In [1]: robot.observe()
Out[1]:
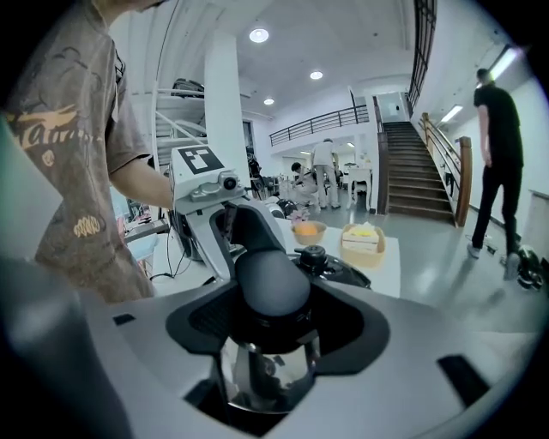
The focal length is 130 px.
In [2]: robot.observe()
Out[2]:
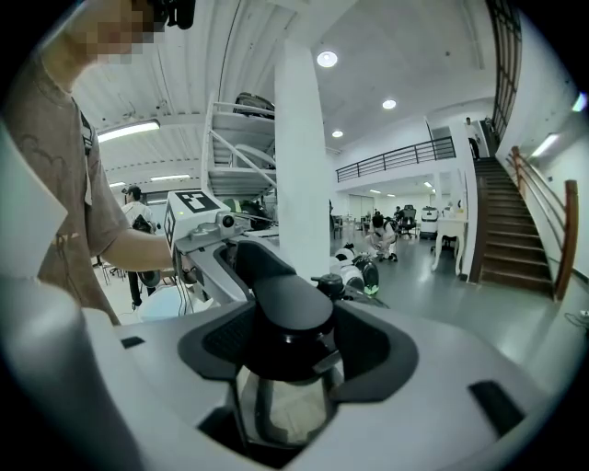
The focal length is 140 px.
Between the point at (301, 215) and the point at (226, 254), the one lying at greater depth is the point at (301, 215).
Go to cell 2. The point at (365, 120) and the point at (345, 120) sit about 92 cm from each other.
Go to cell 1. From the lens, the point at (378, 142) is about 148 cm away.
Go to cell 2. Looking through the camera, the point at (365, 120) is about 474 cm away.
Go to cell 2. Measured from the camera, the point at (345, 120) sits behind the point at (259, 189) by 355 cm.
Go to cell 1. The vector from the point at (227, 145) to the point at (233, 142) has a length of 6 cm.
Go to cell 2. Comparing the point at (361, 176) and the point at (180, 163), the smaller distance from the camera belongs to the point at (180, 163).
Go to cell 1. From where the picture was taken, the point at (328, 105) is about 470 cm away.
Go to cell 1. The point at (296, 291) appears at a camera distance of 8 cm.
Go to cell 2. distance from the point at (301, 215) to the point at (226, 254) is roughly 62 cm
